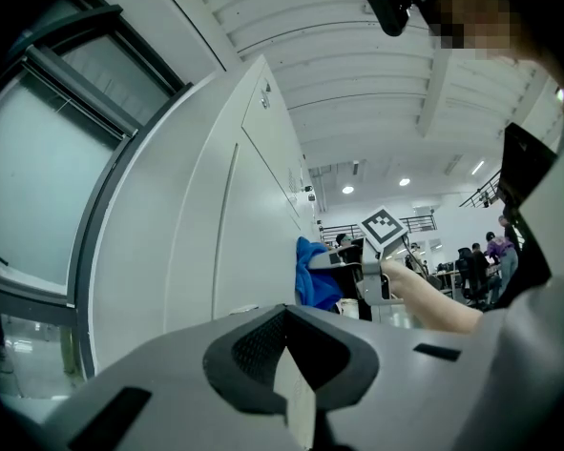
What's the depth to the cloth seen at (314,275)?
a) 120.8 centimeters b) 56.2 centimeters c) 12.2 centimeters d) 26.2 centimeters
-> d)
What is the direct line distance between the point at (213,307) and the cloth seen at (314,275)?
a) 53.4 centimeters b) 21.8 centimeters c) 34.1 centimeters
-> b)
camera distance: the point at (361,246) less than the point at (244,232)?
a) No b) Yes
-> a)
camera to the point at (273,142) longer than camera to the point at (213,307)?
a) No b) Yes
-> b)
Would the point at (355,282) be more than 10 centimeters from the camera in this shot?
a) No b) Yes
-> b)
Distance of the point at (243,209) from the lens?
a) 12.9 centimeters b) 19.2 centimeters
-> a)
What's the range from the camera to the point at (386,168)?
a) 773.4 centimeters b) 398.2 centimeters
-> b)
